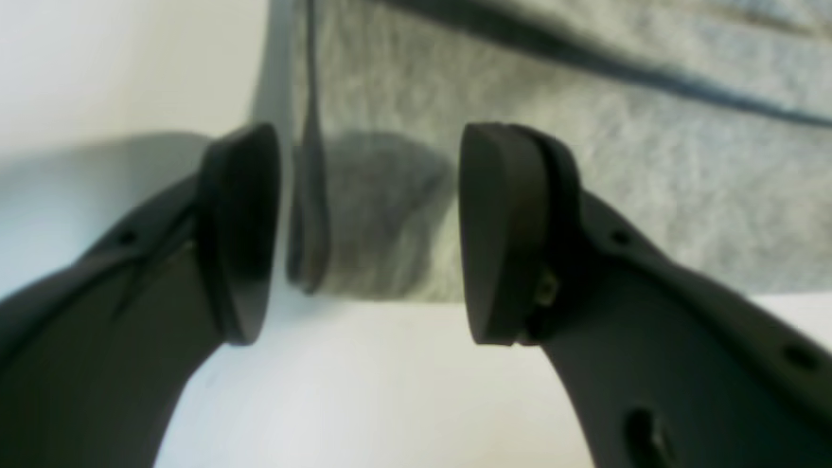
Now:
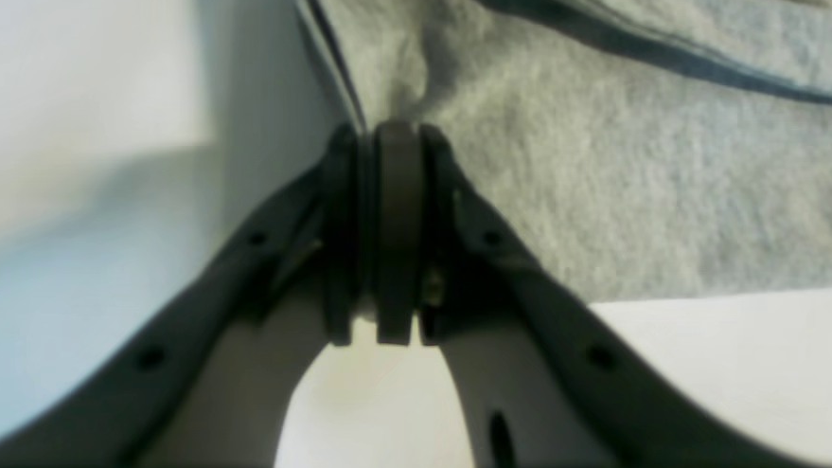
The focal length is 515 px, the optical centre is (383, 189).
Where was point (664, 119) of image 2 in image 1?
[663, 134]
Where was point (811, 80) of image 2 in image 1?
[799, 104]
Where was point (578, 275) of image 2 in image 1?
hidden
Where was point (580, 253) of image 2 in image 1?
hidden
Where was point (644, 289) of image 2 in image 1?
hidden
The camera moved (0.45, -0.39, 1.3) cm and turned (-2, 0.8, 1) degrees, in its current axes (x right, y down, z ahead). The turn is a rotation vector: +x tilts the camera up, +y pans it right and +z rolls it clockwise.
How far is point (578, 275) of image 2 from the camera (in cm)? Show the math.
Same point in image 1: hidden, so can't triangulate
Depth by eye ~ 13.1 cm
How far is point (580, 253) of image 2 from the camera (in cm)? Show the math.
Same point in image 1: hidden, so can't triangulate
Depth by eye ~ 13.1 cm
